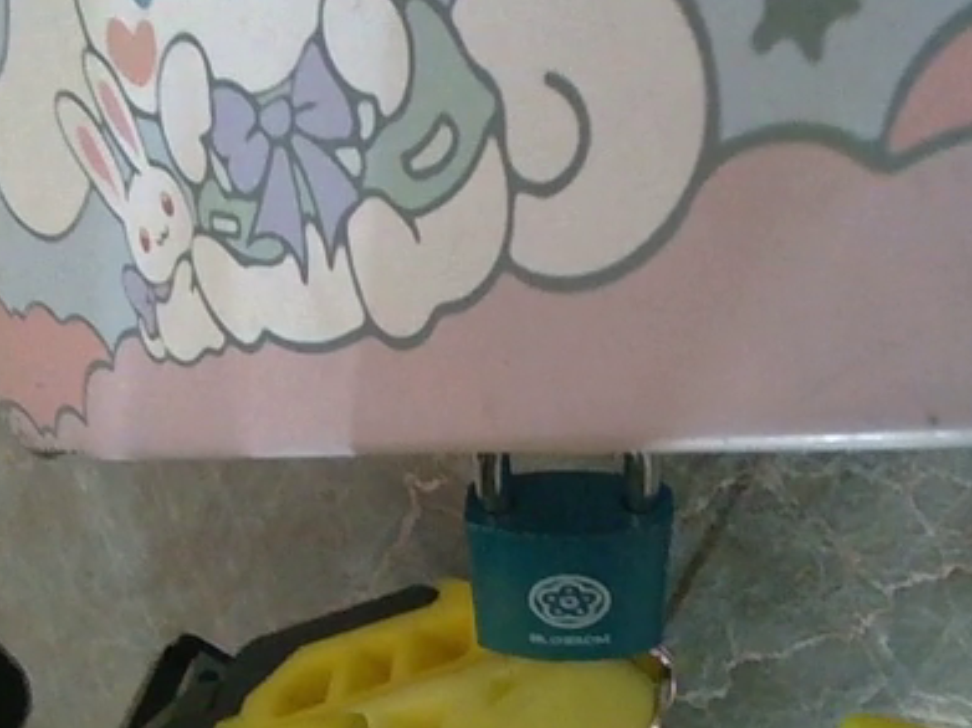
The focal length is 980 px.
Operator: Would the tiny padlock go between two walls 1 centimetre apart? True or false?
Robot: False
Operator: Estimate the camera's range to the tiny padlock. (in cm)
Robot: 11.2 centimetres
